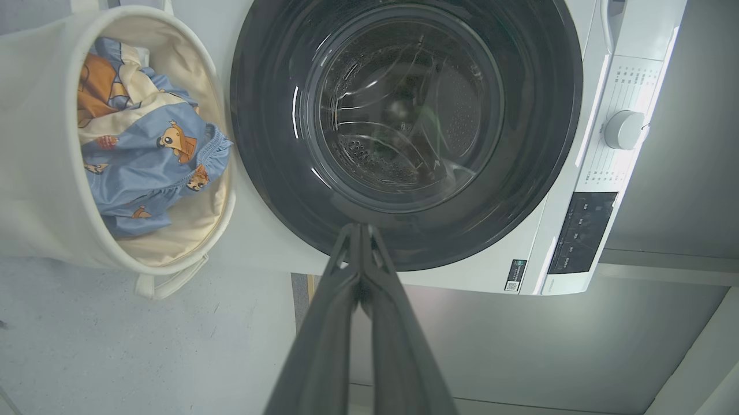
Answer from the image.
(1) What's the camera depth reading for pixel (190, 170)? A rough figure will do.
Solution: Estimated at 33 centimetres.
(2) What's the camera depth reading for pixel (206, 278)? A rough figure will do.
Solution: Estimated at 77 centimetres.
(3) What's the camera depth reading for pixel (178, 337)? A rough figure will do.
Solution: Estimated at 68 centimetres.
